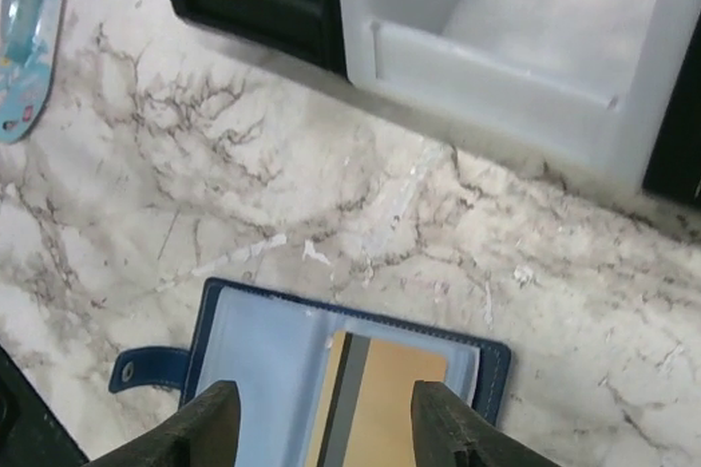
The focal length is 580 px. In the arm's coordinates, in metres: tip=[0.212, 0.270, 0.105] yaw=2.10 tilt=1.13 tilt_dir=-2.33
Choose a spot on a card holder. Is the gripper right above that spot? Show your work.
Card holder: pixel (323, 440)
Spot straight below the gripper: (456, 401)
Error right in the picture ~ -0.057 m
Error up in the picture ~ -0.015 m
Picture right, in the arm's axes = (cos(yaw), sin(yaw)) = (cos(2.10), sin(2.10)) = (-0.505, 0.863)
Picture up, in the arm's axes = (-sin(yaw), cos(yaw)) = (-0.863, -0.505)
Move = error right * picture right + error up * picture up = -0.057 * (-0.505, 0.863) + (-0.015) * (-0.863, -0.505) = (0.042, -0.042) m
New position = tip + move = (0.212, 0.270) + (0.042, -0.042) = (0.254, 0.228) m
Distance to move = sqrt(0.042**2 + (-0.042)**2) = 0.059 m
Lined up (within 0.02 m)? 0.059 >= 0.02, so no
